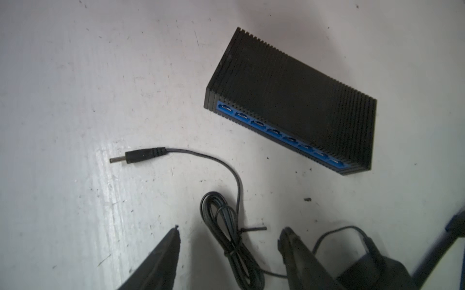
Which horizontal direction does the black barrel plug near <137, 156> take toward the switch near <297, 100> in this image, right or left?
1. right
2. left
Answer:
1
Considering only the image's vertical axis, to reach the black barrel plug near <137, 156>, which way does the switch near <297, 100> need to move?
1. down
2. up
Answer:
1
